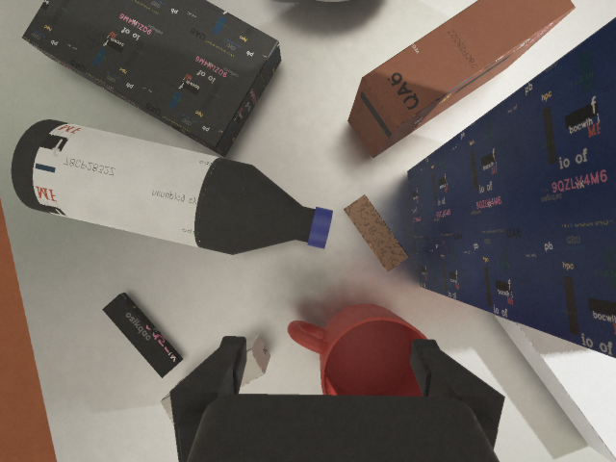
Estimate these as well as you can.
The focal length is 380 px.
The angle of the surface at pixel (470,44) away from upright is 90°.
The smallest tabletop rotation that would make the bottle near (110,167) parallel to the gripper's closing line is 12°.
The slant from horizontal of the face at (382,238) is 0°.
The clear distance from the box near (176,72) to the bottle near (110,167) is 0.3 inches.
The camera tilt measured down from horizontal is 88°.
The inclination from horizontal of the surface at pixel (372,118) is 90°.
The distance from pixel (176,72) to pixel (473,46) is 8.4 inches.
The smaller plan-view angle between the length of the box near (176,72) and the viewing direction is 64°.
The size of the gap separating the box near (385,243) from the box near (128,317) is 7.1 inches.
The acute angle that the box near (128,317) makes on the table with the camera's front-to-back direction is 46°.
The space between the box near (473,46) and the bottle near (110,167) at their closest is 2.4 inches.
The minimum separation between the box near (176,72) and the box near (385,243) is 4.3 inches.
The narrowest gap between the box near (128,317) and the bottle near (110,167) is 2.2 inches.
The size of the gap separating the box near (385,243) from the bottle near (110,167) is 0.9 inches.
